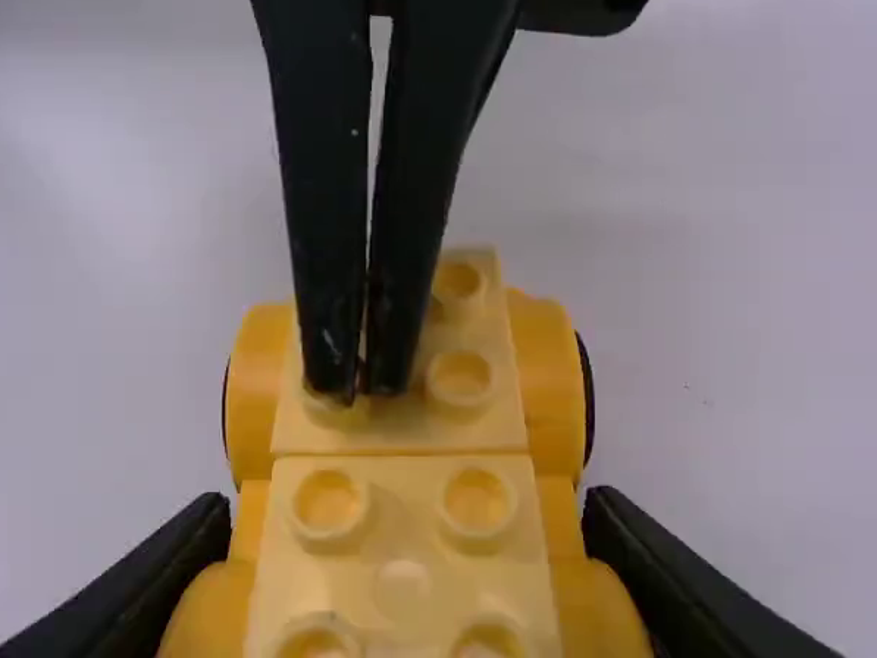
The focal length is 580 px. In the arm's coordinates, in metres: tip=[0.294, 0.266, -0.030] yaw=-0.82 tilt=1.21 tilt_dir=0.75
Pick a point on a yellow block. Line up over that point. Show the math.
Yellow block: pixel (414, 555)
Where the gripper would land: (412, 523)
Gap right in the image ≈ 0.000 m
Gap up in the image ≈ -0.016 m
Image right, in the arm's axes = (cos(yaw), sin(yaw)) = (cos(-0.82), sin(-0.82)) = (0.682, -0.731)
Image up, in the arm's axes = (-sin(yaw), cos(yaw)) = (0.731, 0.682)
Move = gap right × image right + gap up × image up = 0.000 × (0.682, -0.731) + (-0.016) × (0.731, 0.682) = (-0.012, -0.011) m
Goal = tip + move = (0.294, 0.266) + (-0.012, -0.011) = (0.282, 0.255) m
Length of the move = √((-0.012)² + (-0.011)²) = 0.016 m
Lined up already (within 0.02 m)? 0.016 < 0.02, so yes
